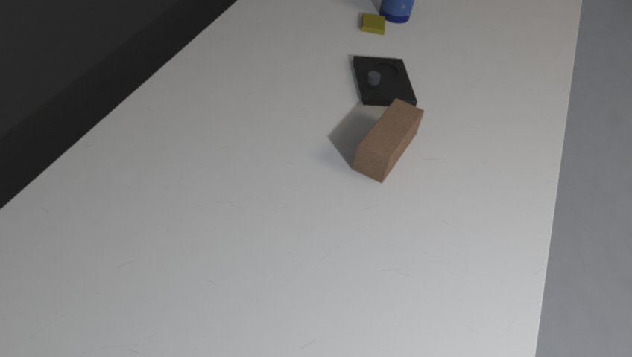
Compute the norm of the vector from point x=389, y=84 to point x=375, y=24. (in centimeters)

18.6 centimetres

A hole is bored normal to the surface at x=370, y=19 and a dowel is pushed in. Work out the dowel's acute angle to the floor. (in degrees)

90 deg

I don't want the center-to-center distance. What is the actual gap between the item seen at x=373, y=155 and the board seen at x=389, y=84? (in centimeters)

3.9 centimetres

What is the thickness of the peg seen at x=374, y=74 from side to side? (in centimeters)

2.0 centimetres

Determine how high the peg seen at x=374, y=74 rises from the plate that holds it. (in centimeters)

1.2 centimetres

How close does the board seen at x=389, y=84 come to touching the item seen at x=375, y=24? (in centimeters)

9.2 centimetres

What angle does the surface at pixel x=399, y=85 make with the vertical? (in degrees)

90 deg

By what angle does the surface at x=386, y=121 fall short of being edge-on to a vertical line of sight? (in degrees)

90 deg

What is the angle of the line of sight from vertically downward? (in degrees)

46 deg

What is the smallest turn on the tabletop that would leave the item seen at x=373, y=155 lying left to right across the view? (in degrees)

61 deg

